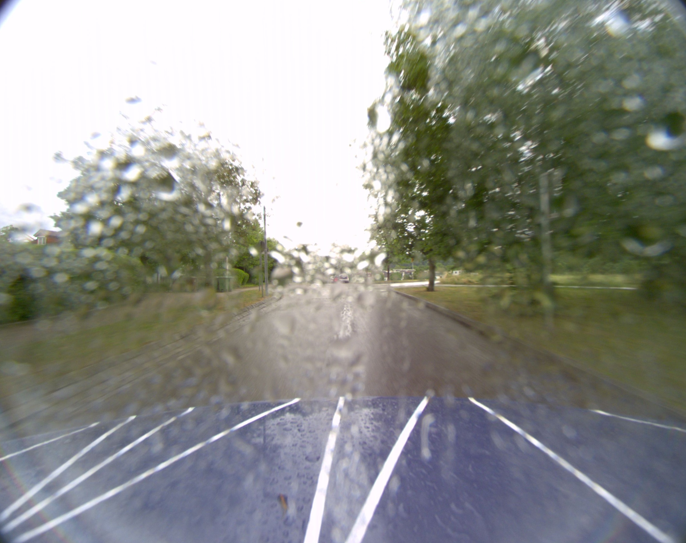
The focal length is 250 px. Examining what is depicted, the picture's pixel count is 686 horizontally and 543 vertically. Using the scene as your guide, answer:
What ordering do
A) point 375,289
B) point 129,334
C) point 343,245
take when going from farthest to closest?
1. point 343,245
2. point 375,289
3. point 129,334

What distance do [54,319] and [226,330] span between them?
6069 millimetres

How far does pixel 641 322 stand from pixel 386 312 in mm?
6620

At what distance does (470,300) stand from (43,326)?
48.7 ft

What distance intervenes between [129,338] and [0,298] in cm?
478

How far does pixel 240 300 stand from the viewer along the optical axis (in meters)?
11.4

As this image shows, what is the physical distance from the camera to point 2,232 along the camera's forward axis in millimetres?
32080

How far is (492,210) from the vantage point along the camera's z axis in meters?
6.32

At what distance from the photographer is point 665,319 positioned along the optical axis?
6.78 meters

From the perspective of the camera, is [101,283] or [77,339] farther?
[101,283]

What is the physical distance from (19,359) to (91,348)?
847 mm

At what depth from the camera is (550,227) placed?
15.8ft

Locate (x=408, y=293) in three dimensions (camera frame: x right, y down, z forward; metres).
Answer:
(3.96, 1.29, 15.16)

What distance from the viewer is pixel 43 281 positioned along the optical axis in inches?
296

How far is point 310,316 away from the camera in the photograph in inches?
348

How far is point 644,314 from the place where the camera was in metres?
7.33

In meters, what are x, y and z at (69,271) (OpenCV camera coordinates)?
(-9.05, 0.00, 8.35)

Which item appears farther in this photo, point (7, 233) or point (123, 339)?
point (7, 233)

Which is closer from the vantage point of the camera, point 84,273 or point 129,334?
point 129,334

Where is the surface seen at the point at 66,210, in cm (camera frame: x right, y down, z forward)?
(-1557, -343, 1419)

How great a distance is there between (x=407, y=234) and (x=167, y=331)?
48.1ft

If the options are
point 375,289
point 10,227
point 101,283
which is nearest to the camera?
point 101,283

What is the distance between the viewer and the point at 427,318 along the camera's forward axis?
7.96 m
